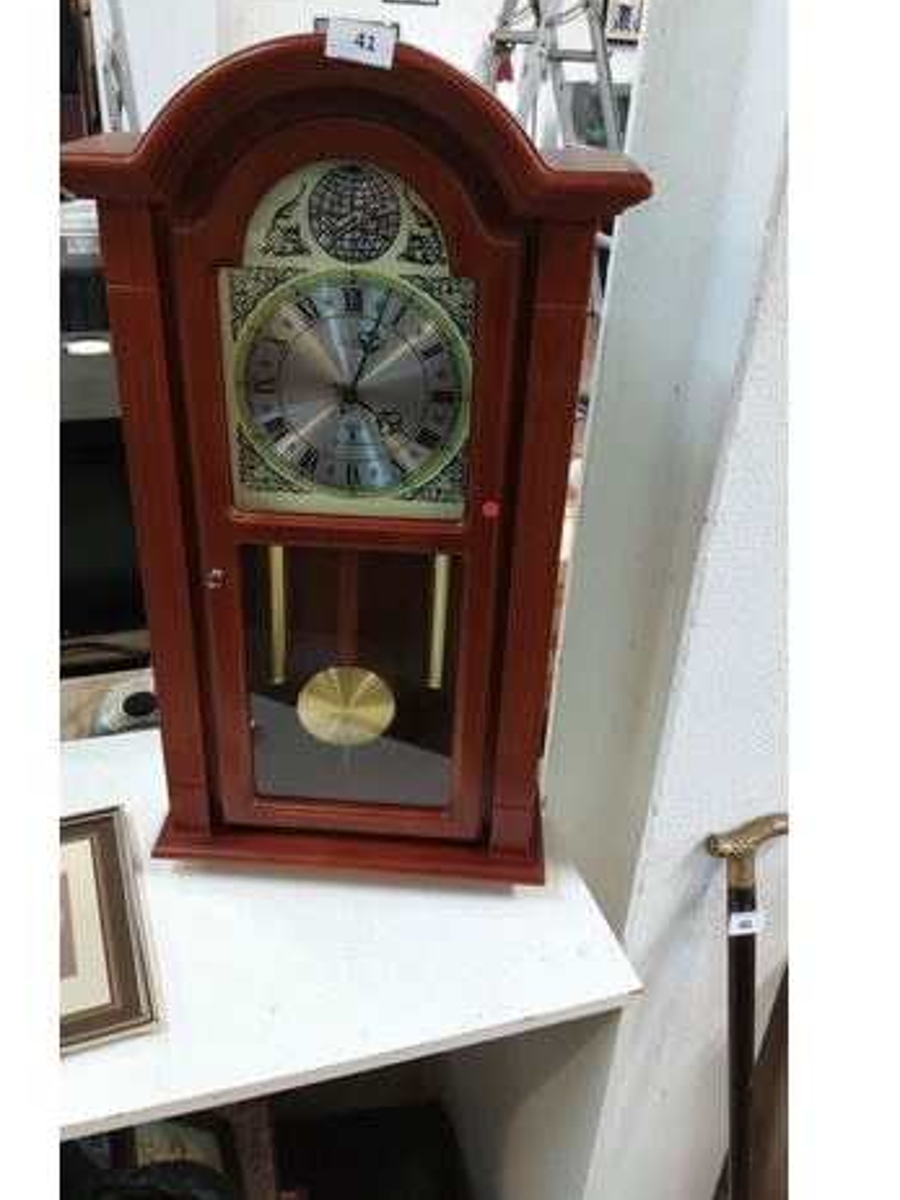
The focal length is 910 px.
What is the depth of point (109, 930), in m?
0.72
